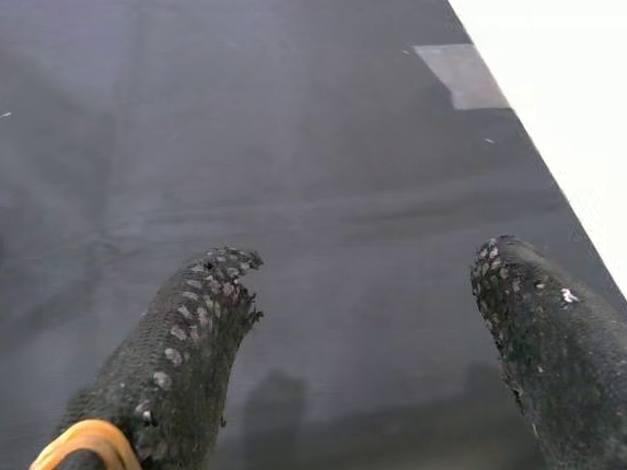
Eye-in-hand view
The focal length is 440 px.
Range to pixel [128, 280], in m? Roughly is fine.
Close to 0.22 m.
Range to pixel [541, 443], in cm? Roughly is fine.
Pixel [541, 443] sits about 8 cm away.
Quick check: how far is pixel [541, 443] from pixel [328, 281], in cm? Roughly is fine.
Around 15 cm.
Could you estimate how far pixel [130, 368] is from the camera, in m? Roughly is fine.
Roughly 0.06 m.
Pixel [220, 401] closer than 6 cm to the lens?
no
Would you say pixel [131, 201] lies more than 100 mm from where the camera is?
yes
